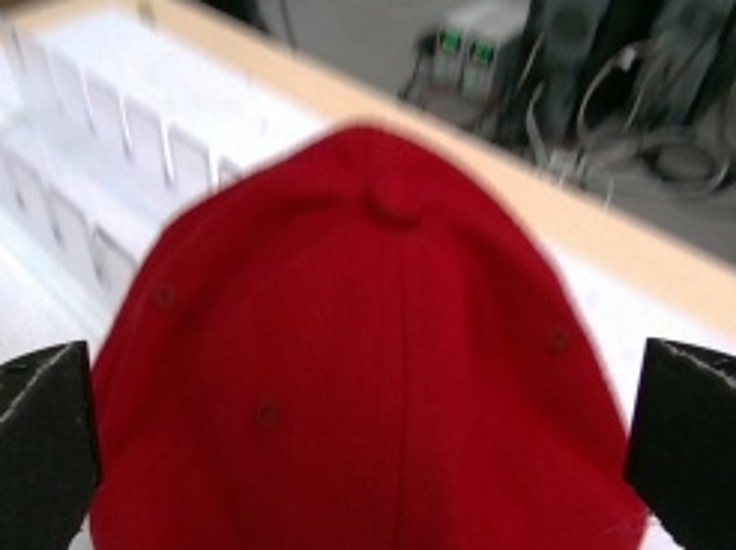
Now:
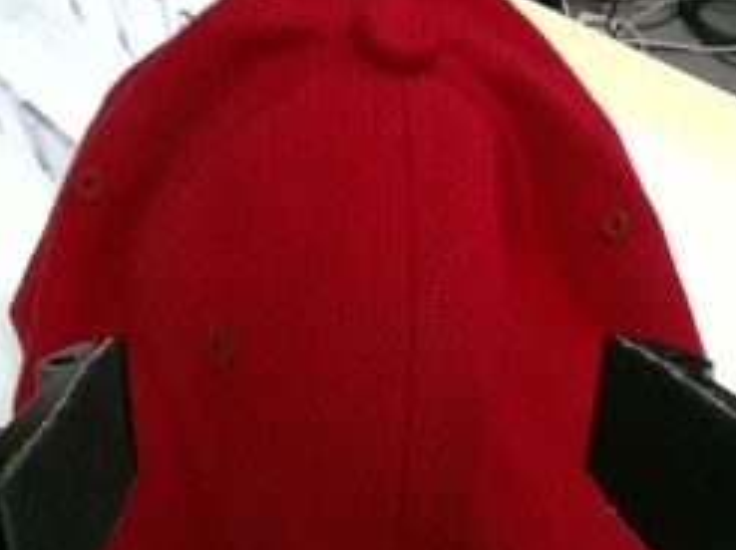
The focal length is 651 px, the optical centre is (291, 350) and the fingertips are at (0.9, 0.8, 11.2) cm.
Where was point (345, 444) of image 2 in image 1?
[357, 490]
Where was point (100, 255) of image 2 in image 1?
[170, 351]
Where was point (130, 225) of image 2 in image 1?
[197, 330]
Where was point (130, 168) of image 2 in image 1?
[197, 286]
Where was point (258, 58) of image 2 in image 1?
[296, 213]
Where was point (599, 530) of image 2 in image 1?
out of view
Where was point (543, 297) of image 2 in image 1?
[501, 396]
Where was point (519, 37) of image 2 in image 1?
[481, 204]
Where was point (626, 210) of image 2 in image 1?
[565, 329]
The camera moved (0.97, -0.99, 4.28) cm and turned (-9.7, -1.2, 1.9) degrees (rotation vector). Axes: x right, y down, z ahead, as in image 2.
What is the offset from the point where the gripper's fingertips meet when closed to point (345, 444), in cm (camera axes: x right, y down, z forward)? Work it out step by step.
Same point in image 1: (357, 490)
Lens distortion: small
Corrected for the turn = (357, 490) rotated by (9.7, 1.2, -1.9) degrees = (372, 375)
Parallax in y = 375 - 444 = -69 px
Pixels from centre = 375 - 350 = 25 px
Depth = (focal length * move down - pixels from centre * move ahead) / parallax = (651 * (-0.99) - 25 * 4.28) / (-69) = (-644.49 - 107) / (-69) = -751.49 / (-69) = 10.9 cm
Right of the camera = (x - centre x) * depth / focal length = (345 - 291) * 10.9 / 651 = 0.9 cm
Down from the camera = (y - centre y) * depth / focal length = (444 - 350) * 10.9 / 651 = 1.6 cm
Offset = (right, down, depth) - fingertips = (0.9, 1.6, 10.9) - (0.9, 0.8, 11.2) = (0.0, 0.8, -0.3) cm
Would the fingertips close on that exact spot? yes
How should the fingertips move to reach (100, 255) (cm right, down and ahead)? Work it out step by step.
Same point in image 1: (170, 351)
Lens distortion: small
Corrected for the turn = (170, 351) rotated by (9.7, 1.2, -1.9) degrees = (181, 244)
Parallax in x = 181 - 100 = 81 px
Pixels from centre = 181 - 291 = -110 px
Depth = (focal length * move right - pixels from centre * move ahead) / parallax = (651 * 0.97 - (-110) * 4.28) / 81 = (631.47 - (-470.8)) / 81 = 1102.27 / 81 = 13.6 cm
Right of the camera = (x - centre x) * depth / focal length = (100 - 291) * 13.6 / 651 = -4.0 cm
Down from the camera = (y - centre y) * depth / focal length = (255 - 350) * 13.6 / 651 = -2.0 cm
Offset = (right, down, depth) - fingertips = (-4.0, -2.0, 13.6) - (0.9, 0.8, 11.2) = (-4.9, -2.8, 2.4) cm
Would the fingertips close on that exact spot? no
